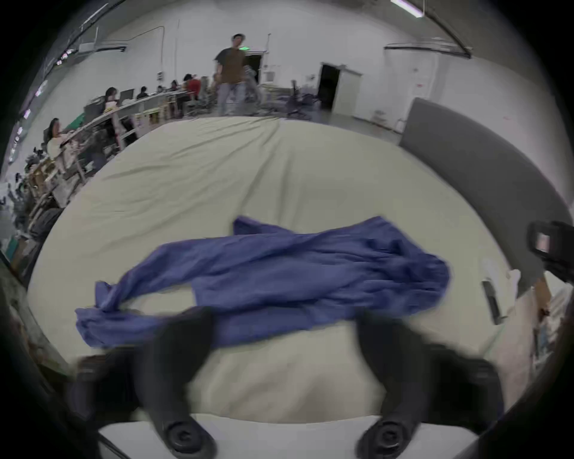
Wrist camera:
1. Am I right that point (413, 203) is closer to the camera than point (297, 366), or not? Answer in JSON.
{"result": false}
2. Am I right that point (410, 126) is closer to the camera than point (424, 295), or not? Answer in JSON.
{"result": false}
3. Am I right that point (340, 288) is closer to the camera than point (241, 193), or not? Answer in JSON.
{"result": true}
